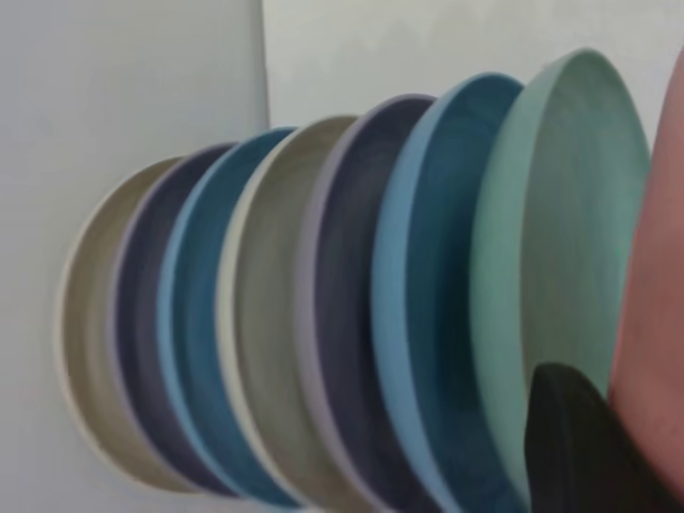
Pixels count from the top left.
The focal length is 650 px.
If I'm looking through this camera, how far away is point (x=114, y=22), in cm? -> The depth is 35.6 cm.
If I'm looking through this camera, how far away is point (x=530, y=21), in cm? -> The depth is 39.2 cm.
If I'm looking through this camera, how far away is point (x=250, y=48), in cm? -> The depth is 45.4 cm.
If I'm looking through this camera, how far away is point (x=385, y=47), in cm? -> The depth is 44.2 cm.
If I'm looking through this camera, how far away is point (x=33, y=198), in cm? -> The depth is 31.4 cm.
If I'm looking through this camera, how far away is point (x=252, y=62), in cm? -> The depth is 45.6 cm.
